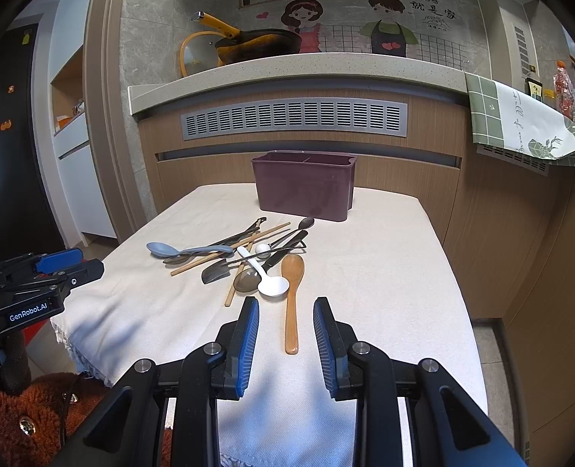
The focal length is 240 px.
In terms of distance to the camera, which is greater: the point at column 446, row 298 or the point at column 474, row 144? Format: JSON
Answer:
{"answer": "point at column 474, row 144"}
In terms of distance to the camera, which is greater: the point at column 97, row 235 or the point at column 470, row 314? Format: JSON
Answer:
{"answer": "point at column 97, row 235"}
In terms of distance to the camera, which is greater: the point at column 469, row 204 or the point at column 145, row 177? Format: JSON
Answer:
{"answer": "point at column 145, row 177"}
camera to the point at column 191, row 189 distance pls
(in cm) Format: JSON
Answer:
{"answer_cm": 68.5}
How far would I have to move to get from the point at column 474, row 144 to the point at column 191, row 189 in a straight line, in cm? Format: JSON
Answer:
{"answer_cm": 80.2}
